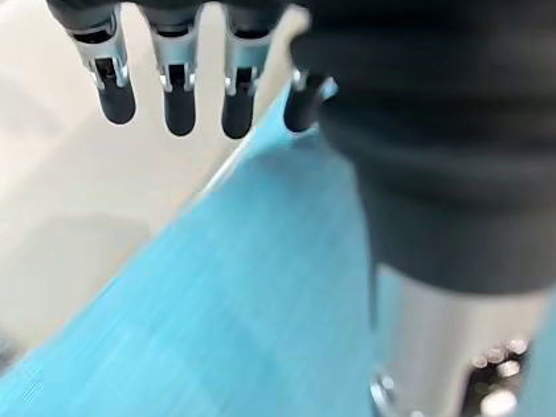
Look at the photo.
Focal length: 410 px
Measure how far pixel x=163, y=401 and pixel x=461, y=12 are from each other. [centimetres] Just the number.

13.0

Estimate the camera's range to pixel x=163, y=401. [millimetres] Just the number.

130

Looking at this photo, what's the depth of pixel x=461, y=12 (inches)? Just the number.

1.8

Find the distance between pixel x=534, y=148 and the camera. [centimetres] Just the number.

5.0

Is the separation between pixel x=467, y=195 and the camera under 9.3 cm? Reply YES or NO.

YES

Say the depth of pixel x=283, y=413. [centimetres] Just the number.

13.2

